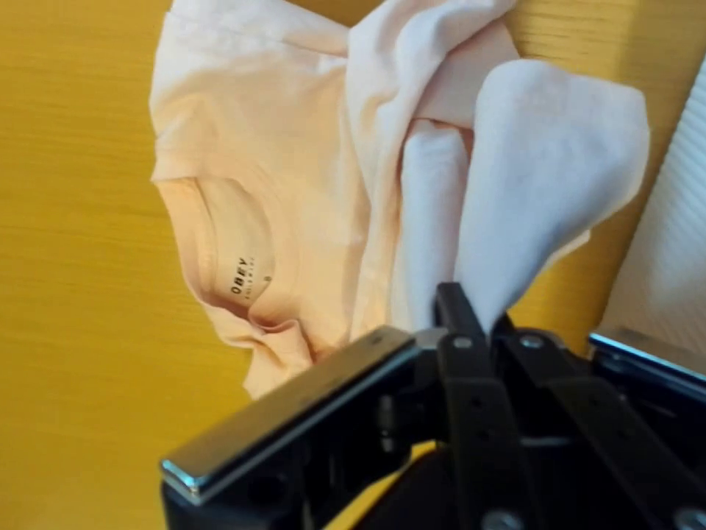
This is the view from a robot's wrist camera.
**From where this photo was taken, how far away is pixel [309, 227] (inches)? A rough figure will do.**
12 in

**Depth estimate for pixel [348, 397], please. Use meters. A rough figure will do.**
0.11 m

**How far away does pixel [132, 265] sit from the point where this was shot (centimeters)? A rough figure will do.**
40 cm

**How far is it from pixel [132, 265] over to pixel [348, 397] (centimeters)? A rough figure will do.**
33 cm

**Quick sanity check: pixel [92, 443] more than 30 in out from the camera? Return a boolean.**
False

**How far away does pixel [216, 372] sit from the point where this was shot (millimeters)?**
442 mm

